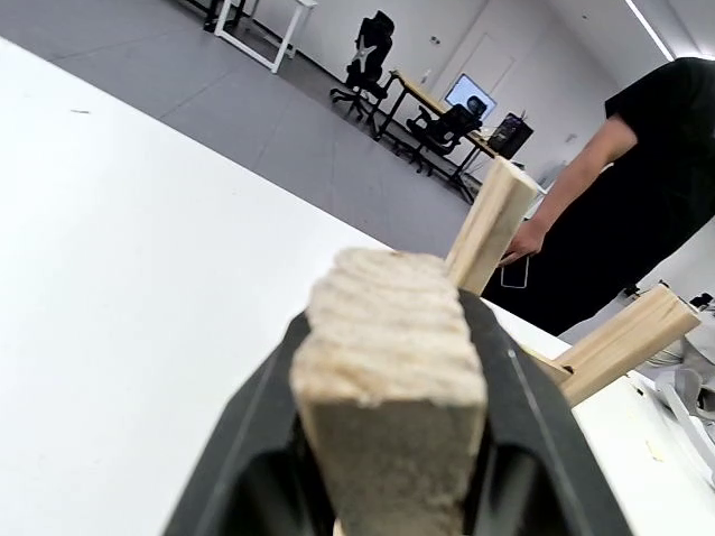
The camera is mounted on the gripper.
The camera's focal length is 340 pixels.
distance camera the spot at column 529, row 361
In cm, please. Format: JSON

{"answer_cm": 6.2}

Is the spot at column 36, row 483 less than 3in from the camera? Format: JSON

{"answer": false}

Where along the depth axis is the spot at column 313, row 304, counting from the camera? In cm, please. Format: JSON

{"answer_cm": 7.2}

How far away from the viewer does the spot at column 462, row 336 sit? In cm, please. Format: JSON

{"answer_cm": 6.1}

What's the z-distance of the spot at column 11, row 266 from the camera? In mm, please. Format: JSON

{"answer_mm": 253}

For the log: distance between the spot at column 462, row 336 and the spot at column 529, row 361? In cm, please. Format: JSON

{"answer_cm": 1.4}

